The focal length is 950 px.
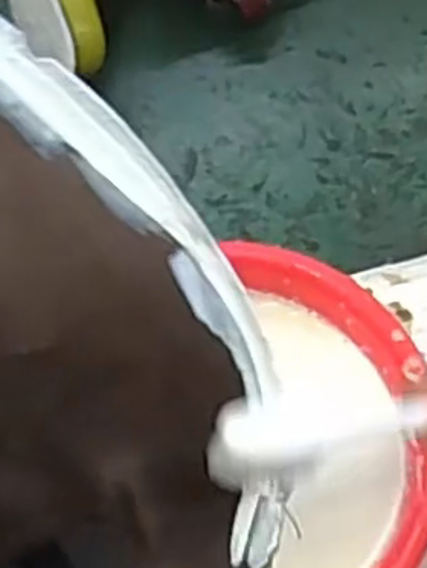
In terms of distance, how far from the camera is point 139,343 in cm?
25.0

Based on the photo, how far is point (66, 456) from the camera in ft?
0.86

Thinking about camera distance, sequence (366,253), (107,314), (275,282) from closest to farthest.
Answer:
(107,314) → (275,282) → (366,253)

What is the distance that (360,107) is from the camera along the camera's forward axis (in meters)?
0.64

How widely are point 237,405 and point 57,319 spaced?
53 millimetres

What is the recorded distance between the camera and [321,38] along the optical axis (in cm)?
66.7

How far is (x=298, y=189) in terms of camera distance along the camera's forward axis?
0.60 m

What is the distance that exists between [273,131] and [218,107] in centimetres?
4.2

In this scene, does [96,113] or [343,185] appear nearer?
[96,113]

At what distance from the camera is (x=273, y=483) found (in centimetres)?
24.8

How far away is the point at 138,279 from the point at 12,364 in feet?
0.13

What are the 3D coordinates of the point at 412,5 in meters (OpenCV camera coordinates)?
(0.141, -0.198, 0.684)

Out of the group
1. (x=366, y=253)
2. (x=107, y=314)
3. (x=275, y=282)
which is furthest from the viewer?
(x=366, y=253)

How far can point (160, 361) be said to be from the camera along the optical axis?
252mm

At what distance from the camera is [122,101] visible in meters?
0.65

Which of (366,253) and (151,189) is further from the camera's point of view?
(366,253)

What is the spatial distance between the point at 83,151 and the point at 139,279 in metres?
0.04

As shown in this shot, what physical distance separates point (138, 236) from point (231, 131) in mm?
399

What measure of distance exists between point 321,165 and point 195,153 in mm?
81

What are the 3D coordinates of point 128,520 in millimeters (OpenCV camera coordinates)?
(-24, 66, 265)

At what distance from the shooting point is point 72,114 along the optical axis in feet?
0.83

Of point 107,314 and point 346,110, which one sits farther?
point 346,110

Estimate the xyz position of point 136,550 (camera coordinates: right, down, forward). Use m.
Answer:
(-0.021, 0.074, 0.263)
